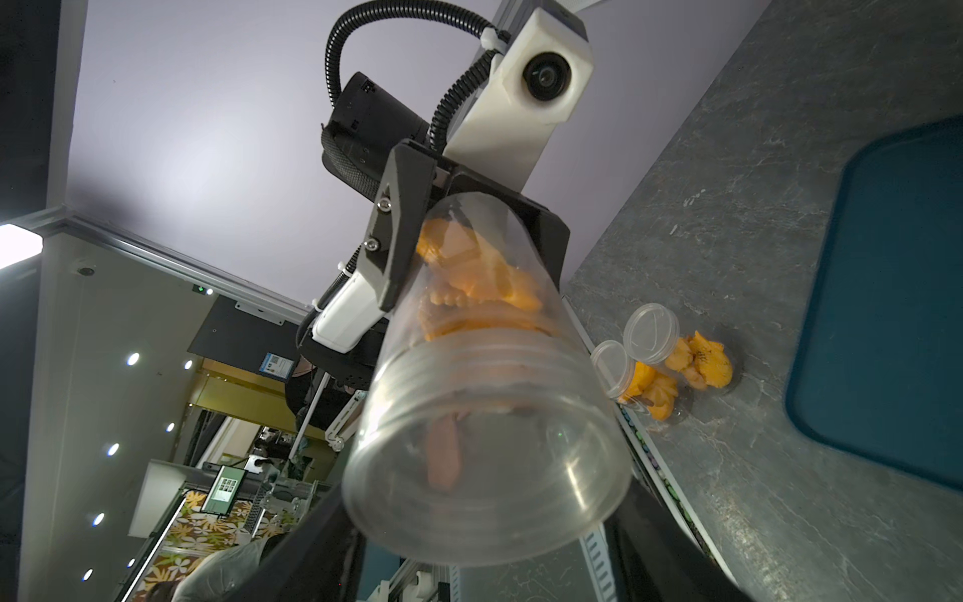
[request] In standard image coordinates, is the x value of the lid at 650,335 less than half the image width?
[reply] No
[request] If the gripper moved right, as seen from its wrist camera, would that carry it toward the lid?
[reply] Yes
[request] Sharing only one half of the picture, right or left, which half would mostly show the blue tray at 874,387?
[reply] Right
